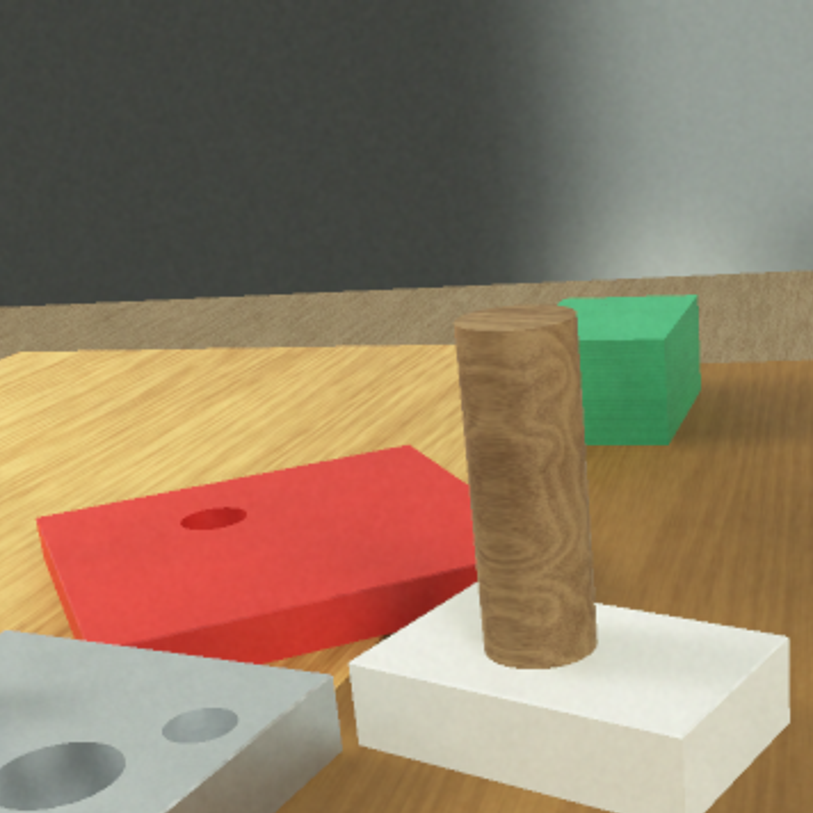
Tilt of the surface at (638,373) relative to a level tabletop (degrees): 90
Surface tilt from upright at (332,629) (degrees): 0
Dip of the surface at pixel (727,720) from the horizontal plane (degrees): 90
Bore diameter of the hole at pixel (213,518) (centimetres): 2
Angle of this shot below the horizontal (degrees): 15
